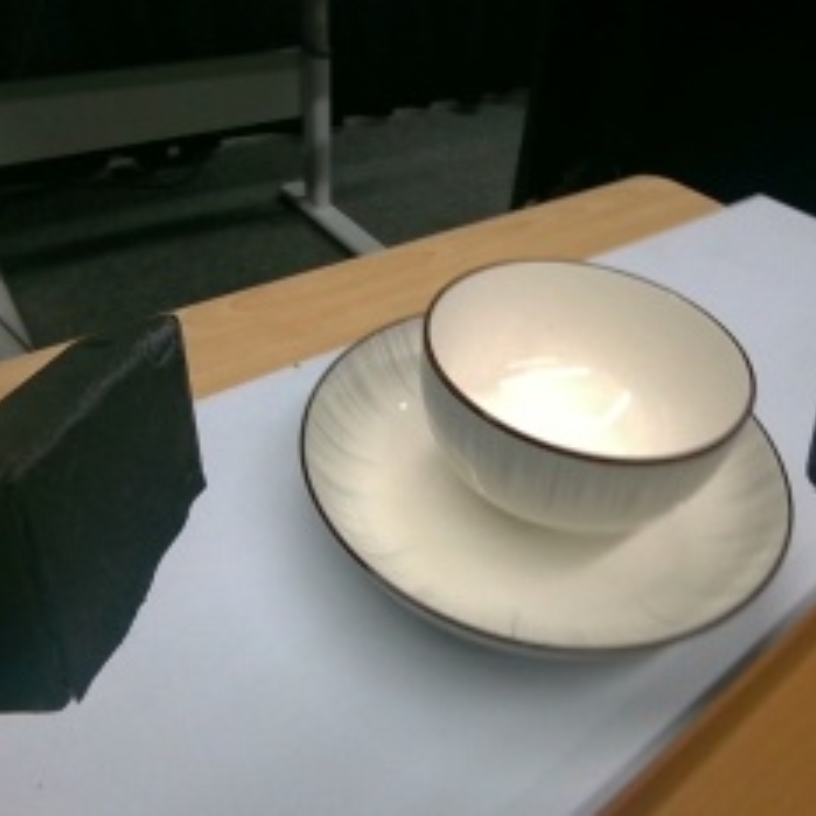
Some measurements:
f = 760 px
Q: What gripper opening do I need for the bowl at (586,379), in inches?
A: About 4.2 in, judging by the image.
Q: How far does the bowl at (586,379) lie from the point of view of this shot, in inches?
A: About 12.4 in.
